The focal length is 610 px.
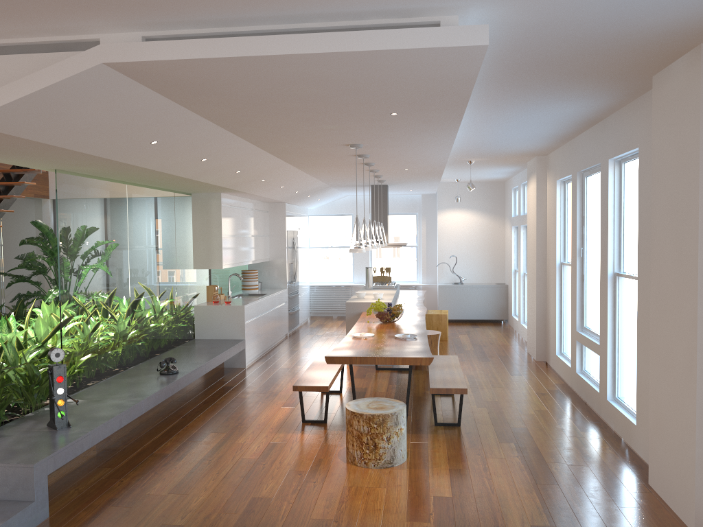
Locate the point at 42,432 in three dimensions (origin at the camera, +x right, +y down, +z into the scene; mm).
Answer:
(-2112, 1158, 4166)

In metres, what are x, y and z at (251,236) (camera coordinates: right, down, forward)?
(-1.52, -0.41, 9.28)

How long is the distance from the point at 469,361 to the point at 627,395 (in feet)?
10.3

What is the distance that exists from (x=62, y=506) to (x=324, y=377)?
244cm

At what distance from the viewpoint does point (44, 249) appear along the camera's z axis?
7416mm

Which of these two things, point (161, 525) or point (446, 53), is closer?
point (446, 53)

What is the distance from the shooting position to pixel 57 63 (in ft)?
9.56

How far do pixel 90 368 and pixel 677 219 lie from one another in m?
4.80

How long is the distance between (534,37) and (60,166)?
366 cm

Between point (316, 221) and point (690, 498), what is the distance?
33.3 ft

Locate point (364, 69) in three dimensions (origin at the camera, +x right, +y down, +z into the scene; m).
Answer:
(0.07, -0.97, 3.06)

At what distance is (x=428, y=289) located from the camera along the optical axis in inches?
494

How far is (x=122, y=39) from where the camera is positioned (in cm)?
301

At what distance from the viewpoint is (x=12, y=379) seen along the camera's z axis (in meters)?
4.85

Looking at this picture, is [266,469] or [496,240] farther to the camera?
[496,240]

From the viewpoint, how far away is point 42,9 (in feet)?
8.81

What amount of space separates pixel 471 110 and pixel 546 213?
342 centimetres

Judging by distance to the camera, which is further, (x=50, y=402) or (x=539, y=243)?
(x=539, y=243)

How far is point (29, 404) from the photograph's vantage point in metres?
4.99

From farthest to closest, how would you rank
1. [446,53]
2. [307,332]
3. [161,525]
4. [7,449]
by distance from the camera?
[307,332] → [7,449] → [161,525] → [446,53]

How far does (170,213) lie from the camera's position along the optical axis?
23.7ft

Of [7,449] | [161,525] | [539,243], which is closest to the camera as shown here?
[161,525]

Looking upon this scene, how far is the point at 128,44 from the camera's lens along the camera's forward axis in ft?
9.42
